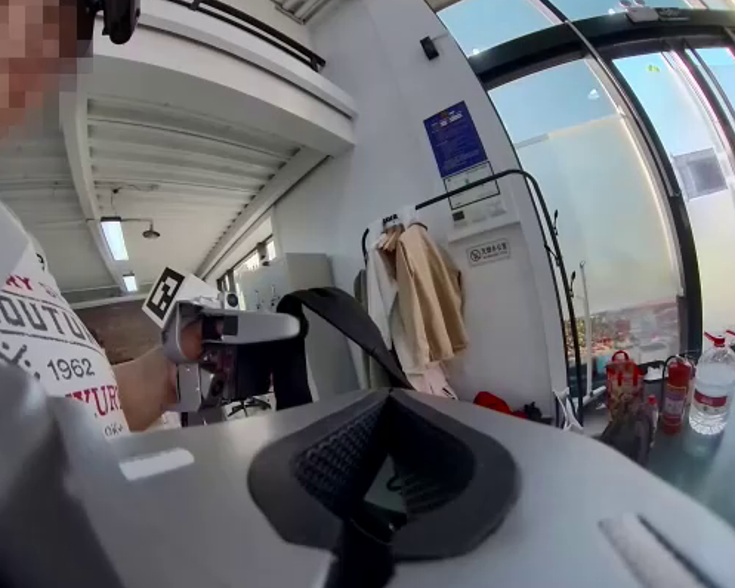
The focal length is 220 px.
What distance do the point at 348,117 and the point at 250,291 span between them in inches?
71.16

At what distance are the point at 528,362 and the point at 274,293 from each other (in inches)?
73.40

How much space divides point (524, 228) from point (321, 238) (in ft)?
5.383

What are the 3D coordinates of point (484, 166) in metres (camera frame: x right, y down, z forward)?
(0.650, -0.730, 1.044)

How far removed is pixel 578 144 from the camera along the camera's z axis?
2.935 feet

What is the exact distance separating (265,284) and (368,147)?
1404 mm

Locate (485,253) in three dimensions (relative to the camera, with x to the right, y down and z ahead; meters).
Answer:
(0.680, -0.233, 1.163)

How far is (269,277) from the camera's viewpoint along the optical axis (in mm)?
1787

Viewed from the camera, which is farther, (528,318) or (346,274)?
(346,274)

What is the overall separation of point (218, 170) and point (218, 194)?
1.511 feet

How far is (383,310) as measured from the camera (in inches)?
42.04

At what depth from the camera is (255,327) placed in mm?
209

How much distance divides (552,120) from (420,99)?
37.42 inches

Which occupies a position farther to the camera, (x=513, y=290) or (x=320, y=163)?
(x=320, y=163)

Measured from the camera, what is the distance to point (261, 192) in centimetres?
247.4

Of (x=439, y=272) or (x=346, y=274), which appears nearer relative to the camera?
(x=439, y=272)

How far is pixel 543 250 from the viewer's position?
36.69 inches

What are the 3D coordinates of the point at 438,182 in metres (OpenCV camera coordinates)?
(0.428, -0.693, 1.237)

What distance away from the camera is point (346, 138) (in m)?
1.596

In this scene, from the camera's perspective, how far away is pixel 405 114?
51.28 inches

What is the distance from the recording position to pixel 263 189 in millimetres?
2433
